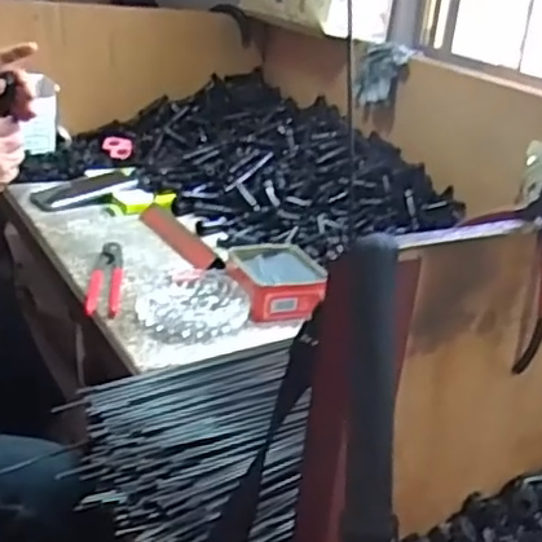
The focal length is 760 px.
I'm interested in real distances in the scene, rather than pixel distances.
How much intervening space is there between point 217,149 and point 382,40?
15.31 inches

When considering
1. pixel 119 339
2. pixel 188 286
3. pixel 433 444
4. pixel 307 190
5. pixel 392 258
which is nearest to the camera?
pixel 392 258

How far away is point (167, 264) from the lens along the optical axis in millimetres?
1085

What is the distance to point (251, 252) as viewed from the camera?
105.0 centimetres

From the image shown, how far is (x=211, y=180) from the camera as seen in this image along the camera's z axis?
1328 mm

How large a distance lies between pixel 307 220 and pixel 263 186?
11.9cm

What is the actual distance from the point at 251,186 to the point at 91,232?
282mm

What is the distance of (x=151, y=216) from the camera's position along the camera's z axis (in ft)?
4.052

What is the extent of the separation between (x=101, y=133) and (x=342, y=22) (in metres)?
0.570

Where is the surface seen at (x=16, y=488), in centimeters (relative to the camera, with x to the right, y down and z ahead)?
(-28.5, 24.4, 87.0)

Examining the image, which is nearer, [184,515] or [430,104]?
[184,515]

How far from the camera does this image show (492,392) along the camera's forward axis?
0.526 meters

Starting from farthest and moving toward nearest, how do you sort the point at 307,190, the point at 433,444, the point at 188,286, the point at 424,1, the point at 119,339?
1. the point at 424,1
2. the point at 307,190
3. the point at 188,286
4. the point at 119,339
5. the point at 433,444

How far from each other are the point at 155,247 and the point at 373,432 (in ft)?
2.606

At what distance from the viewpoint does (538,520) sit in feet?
1.798

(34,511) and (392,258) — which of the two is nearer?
(392,258)

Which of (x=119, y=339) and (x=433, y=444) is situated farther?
(x=119, y=339)

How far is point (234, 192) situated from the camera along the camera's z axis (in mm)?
1292

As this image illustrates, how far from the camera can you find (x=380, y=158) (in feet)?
4.396

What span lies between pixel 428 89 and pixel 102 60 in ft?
2.292

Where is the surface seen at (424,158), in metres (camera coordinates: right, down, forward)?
(0.271, -0.198, 1.314)

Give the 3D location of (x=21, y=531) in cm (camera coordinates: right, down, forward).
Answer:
(-27.5, 28.7, 85.5)

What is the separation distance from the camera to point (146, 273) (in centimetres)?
104.4
